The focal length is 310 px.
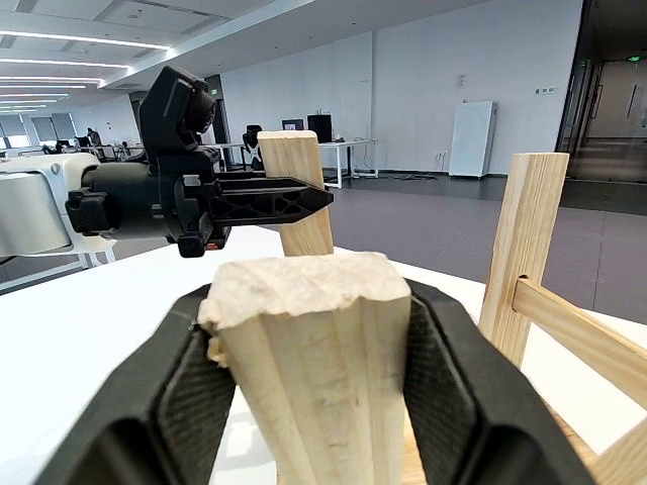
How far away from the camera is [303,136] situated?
0.630 ft

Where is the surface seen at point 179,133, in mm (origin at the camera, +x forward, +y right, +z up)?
(176, -81, 73)

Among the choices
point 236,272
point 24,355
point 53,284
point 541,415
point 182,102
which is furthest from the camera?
point 53,284

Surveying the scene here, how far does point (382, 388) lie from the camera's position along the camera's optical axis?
0.262 ft

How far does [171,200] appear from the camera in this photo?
0.181 meters

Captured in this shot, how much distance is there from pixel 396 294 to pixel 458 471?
35mm

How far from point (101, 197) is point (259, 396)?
0.164 meters

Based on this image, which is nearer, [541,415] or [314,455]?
[541,415]

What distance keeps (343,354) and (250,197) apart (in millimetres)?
142

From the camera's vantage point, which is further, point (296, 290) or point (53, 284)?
point (53, 284)

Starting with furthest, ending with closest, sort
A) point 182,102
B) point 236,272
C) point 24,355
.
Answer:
point 24,355, point 182,102, point 236,272

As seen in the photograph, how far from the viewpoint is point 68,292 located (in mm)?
530

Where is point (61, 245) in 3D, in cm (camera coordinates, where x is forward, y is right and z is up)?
(20.2, -17.2, 1.1)

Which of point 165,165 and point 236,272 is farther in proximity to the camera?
point 165,165

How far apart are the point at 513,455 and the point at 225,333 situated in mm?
57

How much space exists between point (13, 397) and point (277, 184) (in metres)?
0.369

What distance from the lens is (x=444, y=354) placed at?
61 mm

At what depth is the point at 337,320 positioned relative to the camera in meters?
0.067

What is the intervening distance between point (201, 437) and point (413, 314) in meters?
0.054

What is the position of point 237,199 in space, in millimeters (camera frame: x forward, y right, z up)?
(189, -52, 38)

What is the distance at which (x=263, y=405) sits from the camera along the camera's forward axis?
0.078m

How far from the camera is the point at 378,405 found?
0.271 feet

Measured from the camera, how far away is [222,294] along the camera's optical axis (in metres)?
0.070
